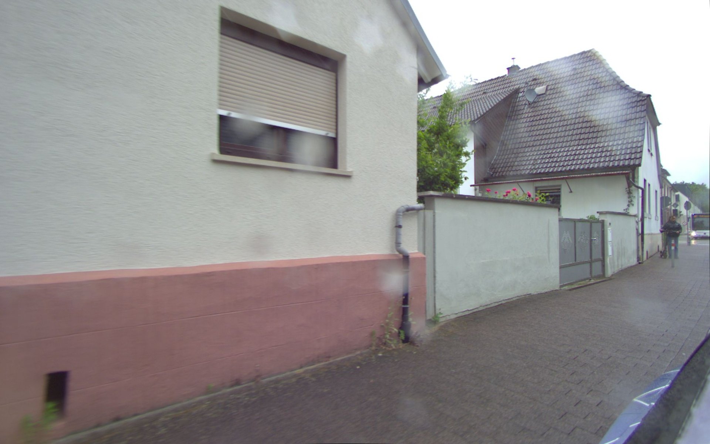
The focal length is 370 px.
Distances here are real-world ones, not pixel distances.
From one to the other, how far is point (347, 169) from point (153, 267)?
219cm

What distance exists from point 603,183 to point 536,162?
254cm

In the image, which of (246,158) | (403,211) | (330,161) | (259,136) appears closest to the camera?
(246,158)

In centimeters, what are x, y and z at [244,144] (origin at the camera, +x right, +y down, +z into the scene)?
(-104, -68, 359)

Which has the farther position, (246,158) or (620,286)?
(620,286)

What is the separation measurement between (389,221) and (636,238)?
476 inches

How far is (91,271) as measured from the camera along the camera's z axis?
2628 millimetres

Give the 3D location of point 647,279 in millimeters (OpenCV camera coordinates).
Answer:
(7838, 1556, 9675)

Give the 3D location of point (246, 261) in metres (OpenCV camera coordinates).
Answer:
(-0.95, 0.38, 3.37)

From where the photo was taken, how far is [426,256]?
15.9ft

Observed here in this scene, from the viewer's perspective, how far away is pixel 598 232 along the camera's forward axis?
33.6ft

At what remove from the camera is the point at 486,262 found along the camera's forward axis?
19.9ft

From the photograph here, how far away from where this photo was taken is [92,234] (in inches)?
105

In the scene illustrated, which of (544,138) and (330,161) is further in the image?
(544,138)

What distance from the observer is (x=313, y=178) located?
3.91 m

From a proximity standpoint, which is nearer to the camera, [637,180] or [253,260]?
[253,260]

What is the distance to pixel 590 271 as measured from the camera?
31.0 feet

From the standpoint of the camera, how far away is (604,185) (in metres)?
13.6

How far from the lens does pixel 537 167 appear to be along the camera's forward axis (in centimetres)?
1493

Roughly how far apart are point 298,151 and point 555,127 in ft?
51.5

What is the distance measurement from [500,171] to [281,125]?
46.4 ft

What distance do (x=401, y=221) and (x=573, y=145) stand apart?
13.4 m

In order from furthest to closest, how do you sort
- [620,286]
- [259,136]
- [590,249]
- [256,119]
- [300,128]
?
1. [590,249]
2. [620,286]
3. [259,136]
4. [300,128]
5. [256,119]
